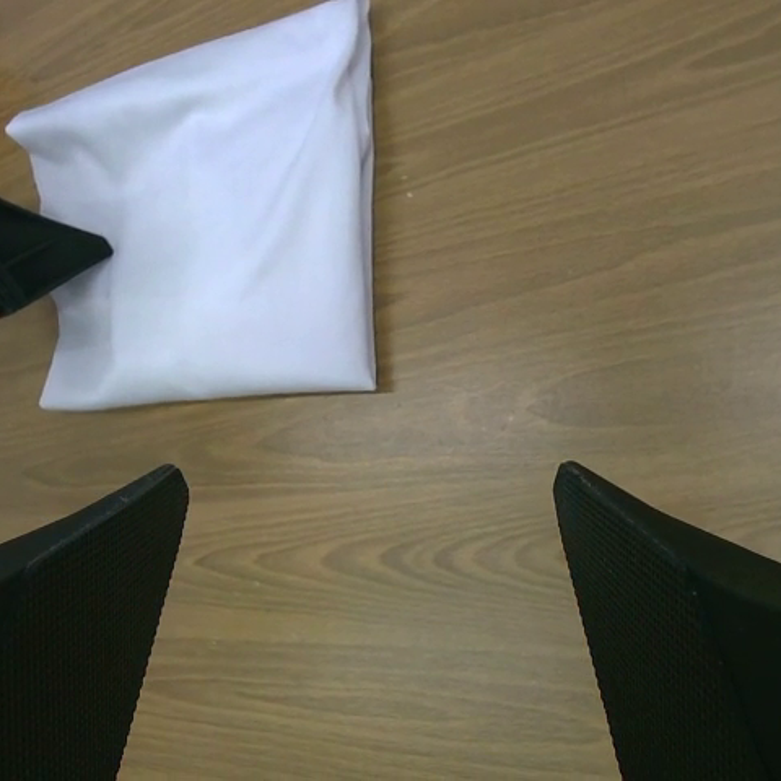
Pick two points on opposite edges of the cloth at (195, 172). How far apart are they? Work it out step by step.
Actual size ≈ 20.8 cm
Edge pixels: (187, 51), (211, 397)
Apparent size = √((211 - 187)² + (397 - 51)²) = 347 px
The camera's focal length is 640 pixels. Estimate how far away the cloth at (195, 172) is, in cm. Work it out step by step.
Depth = focal length × actual size / apparent size = 640 × 20.8 / 347 = 38.4 cm
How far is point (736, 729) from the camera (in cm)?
7.1
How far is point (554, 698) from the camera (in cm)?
28.2
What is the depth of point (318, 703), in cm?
33.7
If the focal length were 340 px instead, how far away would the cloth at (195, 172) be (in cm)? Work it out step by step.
Depth = focal length × actual size / apparent size = 340 × 20.8 / 347 = 20.4 cm
